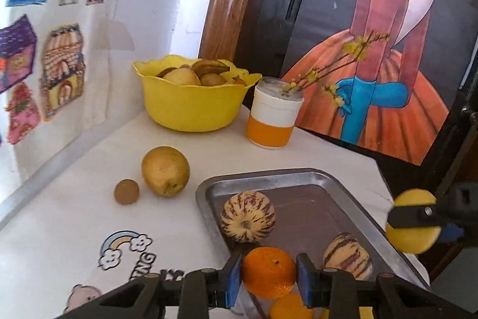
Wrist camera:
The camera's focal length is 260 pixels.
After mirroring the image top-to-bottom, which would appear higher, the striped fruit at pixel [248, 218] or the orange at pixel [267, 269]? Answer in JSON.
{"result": "the orange"}
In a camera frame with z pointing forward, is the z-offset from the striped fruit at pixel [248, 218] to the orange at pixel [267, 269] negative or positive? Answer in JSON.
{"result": "negative"}
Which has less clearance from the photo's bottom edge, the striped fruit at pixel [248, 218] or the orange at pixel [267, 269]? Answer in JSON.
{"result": "the orange"}
